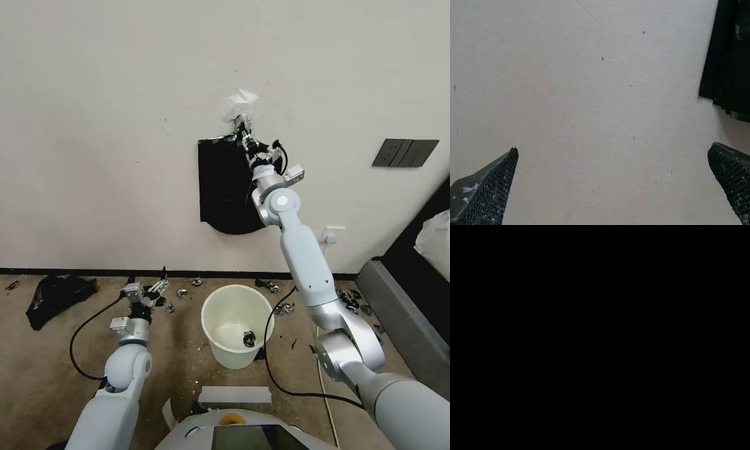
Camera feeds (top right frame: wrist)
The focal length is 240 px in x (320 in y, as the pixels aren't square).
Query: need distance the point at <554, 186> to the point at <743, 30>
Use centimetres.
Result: About 36.6 centimetres.
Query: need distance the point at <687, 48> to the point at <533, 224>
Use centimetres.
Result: About 37.4 centimetres.
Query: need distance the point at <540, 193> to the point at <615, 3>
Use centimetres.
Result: About 28.9 centimetres.
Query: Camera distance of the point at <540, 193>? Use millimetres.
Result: About 447 millimetres from the camera.
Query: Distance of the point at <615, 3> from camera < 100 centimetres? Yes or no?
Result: Yes
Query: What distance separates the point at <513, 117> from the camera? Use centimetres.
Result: It's about 42.6 centimetres away.
